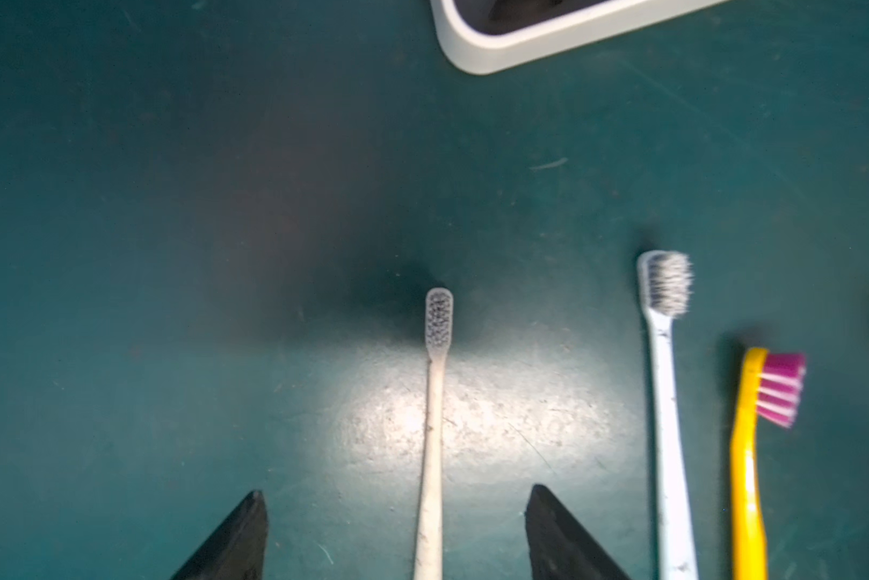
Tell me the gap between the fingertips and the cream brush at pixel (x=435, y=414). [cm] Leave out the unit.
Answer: 5
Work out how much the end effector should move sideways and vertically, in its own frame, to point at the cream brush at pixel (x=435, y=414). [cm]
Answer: right 2; down 2
